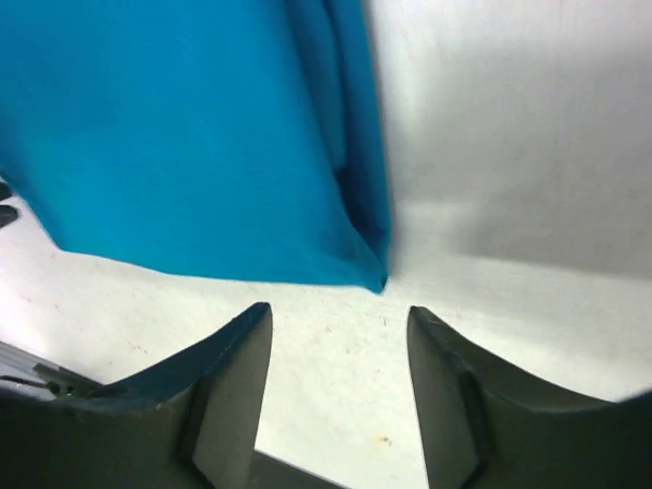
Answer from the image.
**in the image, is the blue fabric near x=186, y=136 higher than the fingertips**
Yes.

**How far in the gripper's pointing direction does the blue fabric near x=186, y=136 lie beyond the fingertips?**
Approx. 0.061 m.

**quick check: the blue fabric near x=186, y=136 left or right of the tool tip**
Left.

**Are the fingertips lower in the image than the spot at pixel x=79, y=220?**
Yes.

